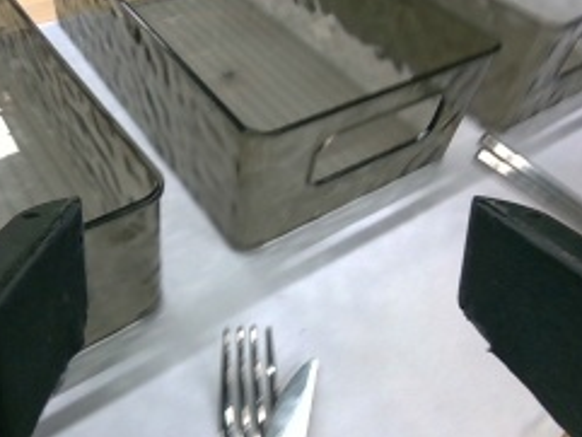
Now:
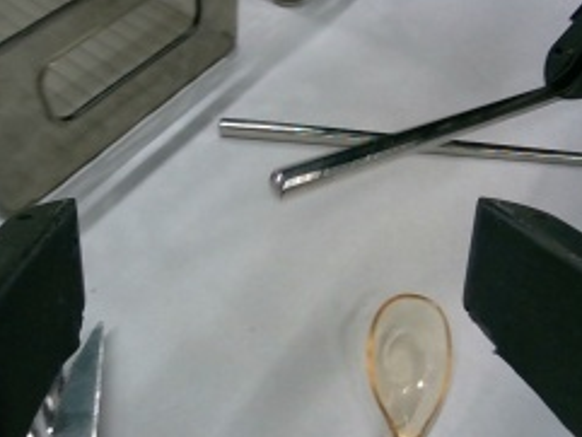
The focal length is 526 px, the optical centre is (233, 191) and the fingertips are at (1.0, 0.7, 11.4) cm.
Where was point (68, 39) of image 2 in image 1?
[343, 125]
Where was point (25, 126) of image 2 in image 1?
[286, 181]
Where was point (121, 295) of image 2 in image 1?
[327, 342]
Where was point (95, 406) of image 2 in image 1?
[301, 426]
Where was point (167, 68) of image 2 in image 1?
[391, 163]
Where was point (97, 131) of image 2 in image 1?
[325, 198]
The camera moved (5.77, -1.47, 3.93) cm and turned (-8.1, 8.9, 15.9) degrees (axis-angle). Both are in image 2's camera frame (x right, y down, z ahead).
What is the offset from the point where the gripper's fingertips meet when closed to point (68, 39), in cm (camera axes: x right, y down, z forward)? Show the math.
Match in image 1: (343, 125)
Lens distortion: small
With the camera's turn undone = (343, 125) rotated by (8.1, -8.9, -15.9) degrees = (230, 33)
Parallax in x = 230 - 68 = 162 px
Pixels from centre = 230 - 233 = -3 px
Depth = (focal length × move right - pixels from centre × move ahead) / parallax = (526 × 5.77 - (-3) × 3.93) / 162 = (3035.02 - (-11.79)) / 162 = 3046.81 / 162 = 18.8 cm
Right of the camera = (x - centre x) × depth / focal length = (68 - 233) × 18.8 / 526 = -5.9 cm
Down from the camera = (y - centre y) × depth / focal length = (39 - 191) × 18.8 / 526 = -5.4 cm
Offset = (right, down, depth) - fingertips = (-5.9, -5.4, 18.8) - (1.0, 0.7, 11.4) = (-6.9, -6.1, 7.4) cm
Is that point where the fingertips would close? no
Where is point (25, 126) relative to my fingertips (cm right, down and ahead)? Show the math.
Match in image 1: (286, 181)
Lens distortion: small
With the camera's turn undone = (286, 181) rotated by (8.1, -8.9, -15.9) degrees = (190, 104)
Parallax in x = 190 - 25 = 165 px
Pixels from centre = 190 - 233 = -43 px
Depth = (focal length × move right - pixels from centre × move ahead) / parallax = (526 × 5.77 - (-43) × 3.93) / 165 = (3035.02 - (-168.99)) / 165 = 3204.01 / 165 = 19.4 cm
Right of the camera = (x - centre x) × depth / focal length = (25 - 233) × 19.4 / 526 = -7.7 cm
Down from the camera = (y - centre y) × depth / focal length = (126 - 191) × 19.4 / 526 = -2.4 cm
Offset = (right, down, depth) - fingertips = (-7.7, -2.4, 19.4) - (1.0, 0.7, 11.4) = (-8.7, -3.1, 8.0) cm
Is that point where the fingertips would close? no
